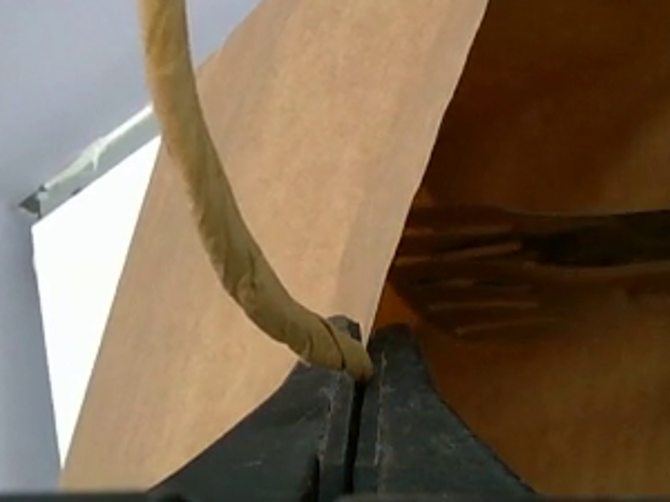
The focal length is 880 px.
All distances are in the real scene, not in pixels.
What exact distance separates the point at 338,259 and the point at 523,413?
153mm

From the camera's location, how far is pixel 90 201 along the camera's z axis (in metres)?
0.60

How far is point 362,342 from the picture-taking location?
125mm

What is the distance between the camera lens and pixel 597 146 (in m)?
0.31

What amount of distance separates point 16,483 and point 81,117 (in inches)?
9.87

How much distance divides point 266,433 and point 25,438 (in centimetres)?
50.0

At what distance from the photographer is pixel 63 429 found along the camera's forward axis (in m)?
0.54

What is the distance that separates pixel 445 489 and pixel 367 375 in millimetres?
38

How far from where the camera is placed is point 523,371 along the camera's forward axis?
28.5 cm

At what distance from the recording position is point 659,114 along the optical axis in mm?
296

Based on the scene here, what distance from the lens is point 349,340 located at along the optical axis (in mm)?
117

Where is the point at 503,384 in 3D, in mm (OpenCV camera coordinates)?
(56, 44, 286)

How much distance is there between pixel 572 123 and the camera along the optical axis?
1.018ft

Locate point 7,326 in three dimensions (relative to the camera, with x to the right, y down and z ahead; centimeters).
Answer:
(-21.5, 5.0, 59.5)

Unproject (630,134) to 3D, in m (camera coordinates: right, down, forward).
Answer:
(0.104, -0.041, 0.300)

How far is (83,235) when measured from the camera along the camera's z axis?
0.60m

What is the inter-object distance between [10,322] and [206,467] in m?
0.55
